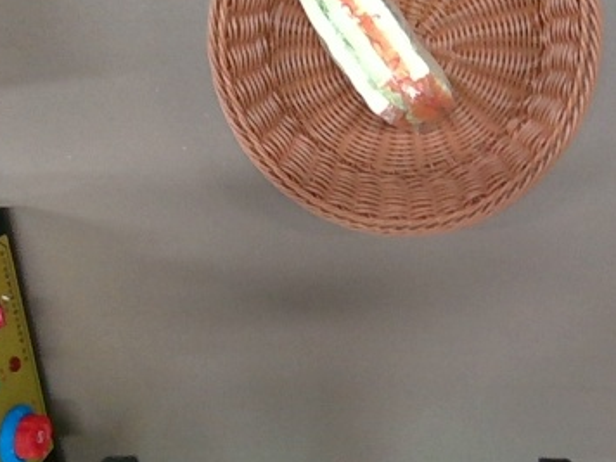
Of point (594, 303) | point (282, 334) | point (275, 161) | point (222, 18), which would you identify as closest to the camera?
point (222, 18)

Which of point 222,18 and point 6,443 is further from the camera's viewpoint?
point 6,443

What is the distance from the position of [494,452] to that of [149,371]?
14.12 inches

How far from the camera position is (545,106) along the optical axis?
0.516m

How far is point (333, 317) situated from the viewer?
2.110ft

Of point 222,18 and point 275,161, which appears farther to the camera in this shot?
point 275,161

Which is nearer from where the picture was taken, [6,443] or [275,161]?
[275,161]

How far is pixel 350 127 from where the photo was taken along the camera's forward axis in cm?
57.1

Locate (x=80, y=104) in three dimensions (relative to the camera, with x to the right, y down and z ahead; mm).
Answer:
(-194, -109, 614)

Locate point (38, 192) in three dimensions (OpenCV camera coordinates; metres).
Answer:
(-0.242, -0.034, 0.647)

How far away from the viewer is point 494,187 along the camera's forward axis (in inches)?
20.86

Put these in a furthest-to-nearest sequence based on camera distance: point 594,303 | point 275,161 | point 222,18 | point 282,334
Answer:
point 282,334 → point 594,303 → point 275,161 → point 222,18

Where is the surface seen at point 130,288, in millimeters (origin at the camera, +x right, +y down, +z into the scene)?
(-166, 55, 665)

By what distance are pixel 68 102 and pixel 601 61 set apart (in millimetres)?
456

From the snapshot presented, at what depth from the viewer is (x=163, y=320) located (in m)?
0.671

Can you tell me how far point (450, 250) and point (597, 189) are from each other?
0.141 meters

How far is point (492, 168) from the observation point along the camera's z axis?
54.2 cm

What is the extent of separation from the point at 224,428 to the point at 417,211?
319mm

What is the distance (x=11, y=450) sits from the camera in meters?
0.640

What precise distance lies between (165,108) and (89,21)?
91 millimetres

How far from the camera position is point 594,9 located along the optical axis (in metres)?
0.467

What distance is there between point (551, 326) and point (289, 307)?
0.249 metres

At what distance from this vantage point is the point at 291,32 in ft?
1.822
